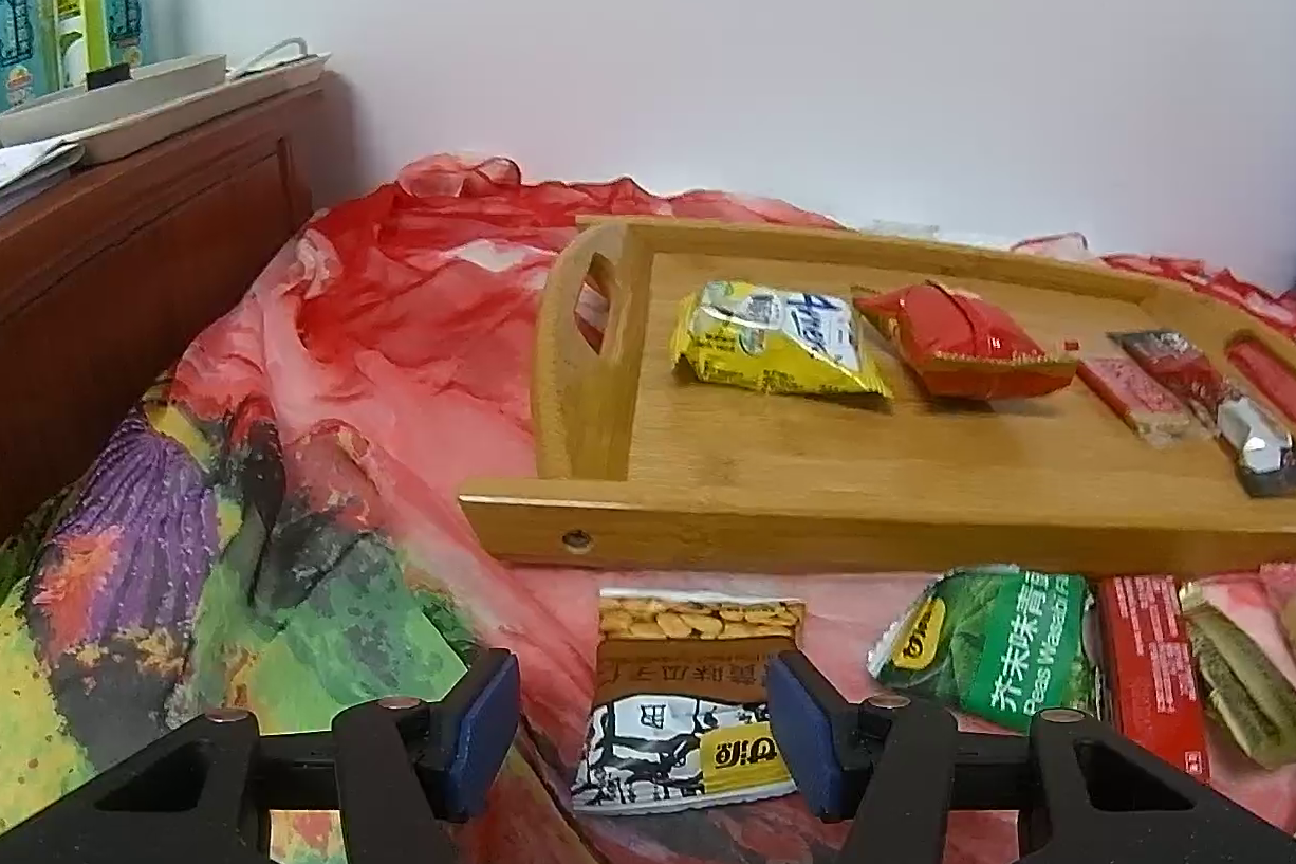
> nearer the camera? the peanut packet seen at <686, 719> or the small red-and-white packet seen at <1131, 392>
the peanut packet
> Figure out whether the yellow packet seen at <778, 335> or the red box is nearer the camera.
the red box
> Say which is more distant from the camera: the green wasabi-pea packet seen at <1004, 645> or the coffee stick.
the coffee stick
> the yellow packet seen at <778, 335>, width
0.072 m
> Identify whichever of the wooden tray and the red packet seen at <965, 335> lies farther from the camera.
the red packet
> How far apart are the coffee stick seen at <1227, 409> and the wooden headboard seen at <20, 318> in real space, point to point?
0.526 m
